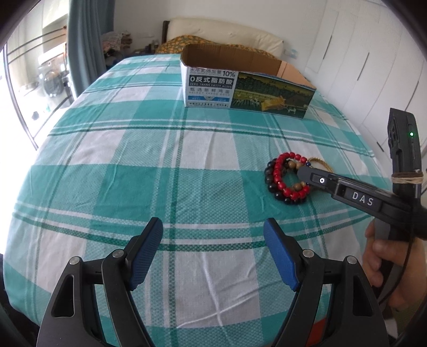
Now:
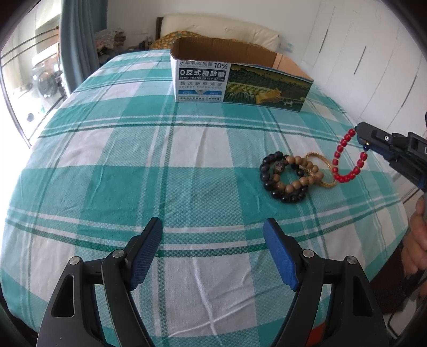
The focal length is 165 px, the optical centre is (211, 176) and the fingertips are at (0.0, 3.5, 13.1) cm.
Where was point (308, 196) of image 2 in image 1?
[309, 198]
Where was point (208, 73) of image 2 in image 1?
[216, 80]
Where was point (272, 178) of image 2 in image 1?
[276, 181]
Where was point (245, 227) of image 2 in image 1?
[250, 225]
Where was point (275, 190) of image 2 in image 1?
[278, 192]
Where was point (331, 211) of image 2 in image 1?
[330, 213]
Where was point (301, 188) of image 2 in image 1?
[302, 190]
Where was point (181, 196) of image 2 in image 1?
[192, 195]
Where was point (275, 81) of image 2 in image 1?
[279, 89]
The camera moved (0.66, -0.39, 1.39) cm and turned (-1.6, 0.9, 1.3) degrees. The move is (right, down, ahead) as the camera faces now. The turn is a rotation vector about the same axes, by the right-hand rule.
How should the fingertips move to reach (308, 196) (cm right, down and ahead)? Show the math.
Same point in image 1: (309, 198)
Lens distortion: too large to triangulate
Estimated depth ~ 18.2 cm
Right of the camera ~ 12.1 cm
Down from the camera ~ 2.5 cm
Offset = (right, down, depth) - fingertips = (12.1, 2.5, 18.2) - (0.0, 3.5, 13.1) = (12.1, -1.0, 5.1) cm
If I closed now, would that point be between the fingertips? no
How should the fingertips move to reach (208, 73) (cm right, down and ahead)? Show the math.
Same point in image 1: (216, 80)
Lens distortion: too large to triangulate
Estimated depth ~ 22.7 cm
Right of the camera ~ -0.6 cm
Down from the camera ~ -16.6 cm
Offset = (right, down, depth) - fingertips = (-0.6, -16.6, 22.7) - (0.0, 3.5, 13.1) = (-0.6, -20.1, 9.6) cm
If I closed now, would that point be between the fingertips? no
